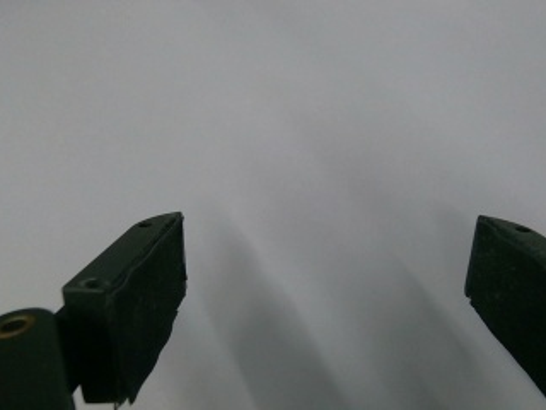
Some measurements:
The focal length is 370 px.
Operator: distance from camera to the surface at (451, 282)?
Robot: approx. 12.2 cm
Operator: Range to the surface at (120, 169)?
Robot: approx. 15.6 cm
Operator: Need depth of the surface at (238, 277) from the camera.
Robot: approx. 13.1 cm
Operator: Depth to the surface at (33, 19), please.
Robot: approx. 20.7 cm
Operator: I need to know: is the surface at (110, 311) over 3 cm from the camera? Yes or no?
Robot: yes
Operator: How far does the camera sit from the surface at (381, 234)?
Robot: approx. 13.2 cm
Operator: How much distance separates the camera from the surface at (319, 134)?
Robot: approx. 15.3 cm
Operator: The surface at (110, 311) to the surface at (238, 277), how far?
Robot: approx. 7.0 cm
